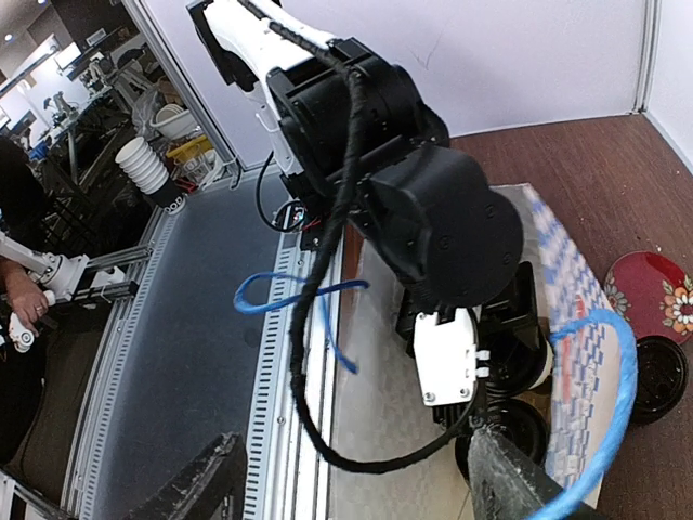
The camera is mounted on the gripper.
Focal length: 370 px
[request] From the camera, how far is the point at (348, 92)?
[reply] 193 mm
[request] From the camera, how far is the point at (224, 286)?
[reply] 665 mm
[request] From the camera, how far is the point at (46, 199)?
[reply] 1979 mm
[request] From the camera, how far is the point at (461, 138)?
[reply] 721 mm
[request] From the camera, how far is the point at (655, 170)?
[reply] 517 mm
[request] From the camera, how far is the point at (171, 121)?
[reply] 866 mm
